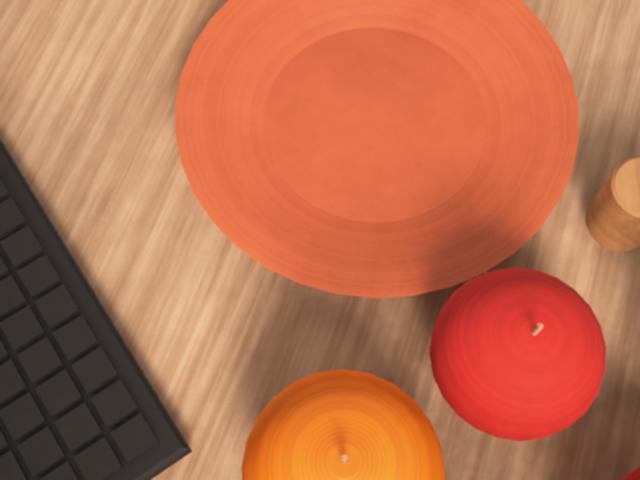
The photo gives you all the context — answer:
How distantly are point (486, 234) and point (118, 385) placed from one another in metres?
0.19

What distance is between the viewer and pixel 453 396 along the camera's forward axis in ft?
1.13

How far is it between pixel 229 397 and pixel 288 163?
127 millimetres

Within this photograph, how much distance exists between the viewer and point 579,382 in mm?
326

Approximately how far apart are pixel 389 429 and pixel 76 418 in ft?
0.50

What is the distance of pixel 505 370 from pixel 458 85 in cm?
18.4

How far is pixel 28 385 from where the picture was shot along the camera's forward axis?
37.7cm

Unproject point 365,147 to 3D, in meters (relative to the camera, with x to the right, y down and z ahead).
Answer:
(0.025, -0.050, 0.432)

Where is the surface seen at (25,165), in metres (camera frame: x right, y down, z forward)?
(-0.160, -0.040, 0.436)

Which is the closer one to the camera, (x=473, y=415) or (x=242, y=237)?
(x=473, y=415)

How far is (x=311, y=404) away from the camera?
12.41 inches

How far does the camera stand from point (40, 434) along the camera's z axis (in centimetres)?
36.6

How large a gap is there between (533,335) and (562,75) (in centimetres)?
17.0

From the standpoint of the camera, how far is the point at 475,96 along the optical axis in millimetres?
443

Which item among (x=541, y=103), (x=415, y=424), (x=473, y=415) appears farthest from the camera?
(x=541, y=103)

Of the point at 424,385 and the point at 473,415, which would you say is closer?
the point at 473,415

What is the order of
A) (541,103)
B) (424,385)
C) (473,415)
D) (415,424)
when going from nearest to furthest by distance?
(415,424) < (473,415) < (424,385) < (541,103)

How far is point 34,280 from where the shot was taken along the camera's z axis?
1.290ft

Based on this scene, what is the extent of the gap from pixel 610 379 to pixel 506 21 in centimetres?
20.2

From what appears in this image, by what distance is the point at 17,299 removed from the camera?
15.35 inches

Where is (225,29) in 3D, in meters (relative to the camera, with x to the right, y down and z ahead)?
(-0.053, -0.117, 0.446)

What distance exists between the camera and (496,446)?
378 mm

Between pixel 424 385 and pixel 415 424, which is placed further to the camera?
pixel 424 385
